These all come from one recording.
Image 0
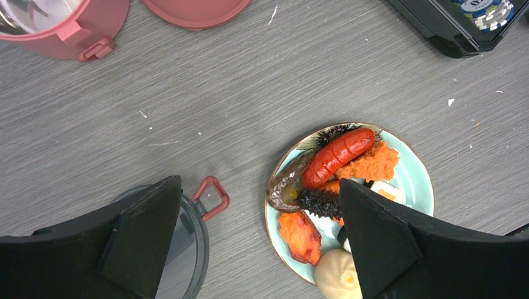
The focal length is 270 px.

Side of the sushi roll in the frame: right.
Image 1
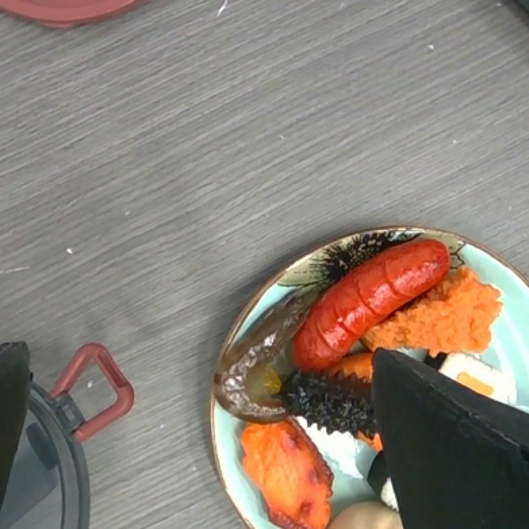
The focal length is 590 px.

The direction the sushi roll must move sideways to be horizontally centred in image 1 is left.
